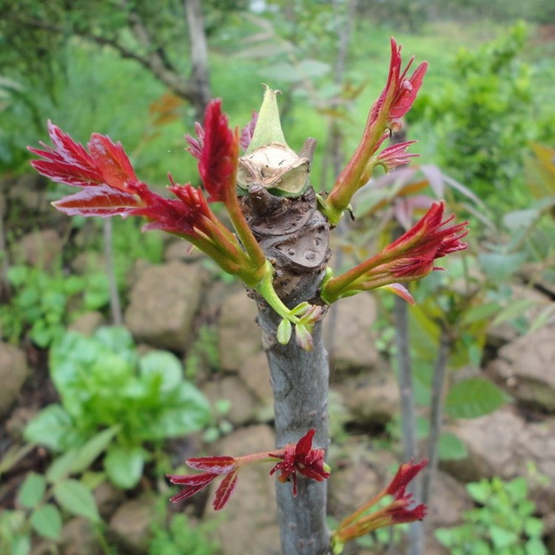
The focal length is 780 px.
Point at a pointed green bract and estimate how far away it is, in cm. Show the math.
Position in the image: (268, 123)
Opposite edges: (263, 146), (273, 89)
Size in pixels = sqrt((273 - 263)**2 + (146 - 89)**2) = 58 px
Real size ~ 2.1 cm
Distance from the camera = focal length * real size / size in pixels = 780 * 2.1 / 58 = 28.2 cm
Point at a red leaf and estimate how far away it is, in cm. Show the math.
Position in the image: (98, 202)
Opposite edges: (52, 203), (140, 201)
Size in pixels = sqrt((140 - 52)**2 + (203 - 201)**2) = 88 px
Real size ~ 3.1 cm
Distance from the camera = focal length * real size / size in pixels = 780 * 3.1 / 88 = 27.5 cm
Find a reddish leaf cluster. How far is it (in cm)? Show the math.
Position in the image: (160, 211)
Opposite edges: (29, 149), (255, 240)
Size in pixels = sqrt((255 - 29)**2 + (240 - 149)**2) = 244 px
Real size ~ 8.5 cm
Distance from the camera = focal length * real size / size in pixels = 780 * 8.5 / 244 = 27.2 cm
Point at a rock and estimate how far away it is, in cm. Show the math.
Position in the image: (165, 304)
Opposite edges: (149, 343), (183, 263)
Size in pixels = sqrt((183 - 149)**2 + (343 - 263)**2) = 87 px
Real size ~ 18.0 cm
Distance from the camera = focal length * real size / size in pixels = 780 * 18.0 / 87 = 161.4 cm
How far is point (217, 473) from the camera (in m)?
0.302
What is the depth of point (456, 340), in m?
0.671
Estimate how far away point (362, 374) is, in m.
1.440
